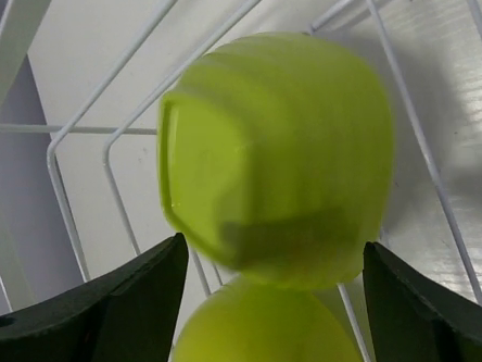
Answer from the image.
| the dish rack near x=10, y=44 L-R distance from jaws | Left 7.8cm. |
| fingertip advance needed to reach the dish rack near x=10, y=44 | 3.2cm. |
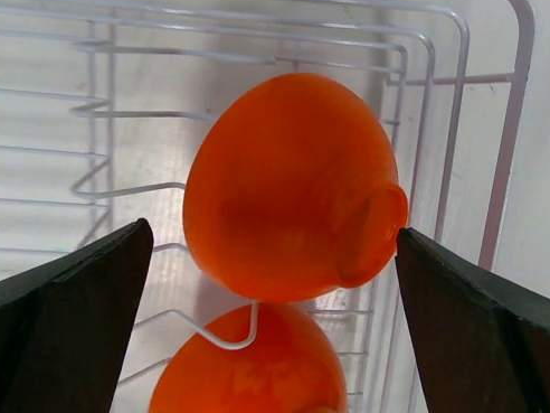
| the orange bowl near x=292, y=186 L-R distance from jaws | Right 0.6cm. |
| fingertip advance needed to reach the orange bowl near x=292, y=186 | 2.3cm. |
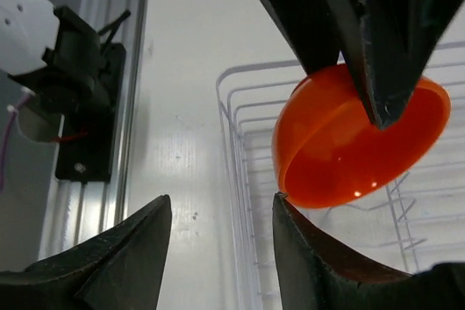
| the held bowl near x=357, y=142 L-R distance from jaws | Right 9.3cm. |
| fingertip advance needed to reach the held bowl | 8.7cm. |
